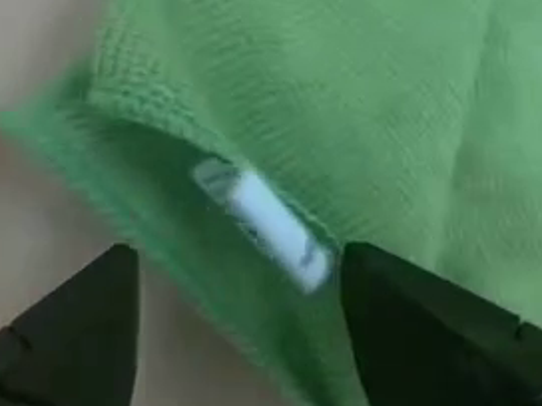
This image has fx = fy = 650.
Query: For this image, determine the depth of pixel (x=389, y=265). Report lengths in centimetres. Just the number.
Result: 9.9
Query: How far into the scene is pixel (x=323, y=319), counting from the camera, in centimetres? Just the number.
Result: 12.2
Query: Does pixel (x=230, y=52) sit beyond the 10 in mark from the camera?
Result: No.
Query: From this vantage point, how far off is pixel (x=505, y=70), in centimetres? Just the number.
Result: 15.2
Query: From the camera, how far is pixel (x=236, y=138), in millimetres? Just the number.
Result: 114
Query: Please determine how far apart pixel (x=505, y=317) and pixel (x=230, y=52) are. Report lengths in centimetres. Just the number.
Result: 6.2
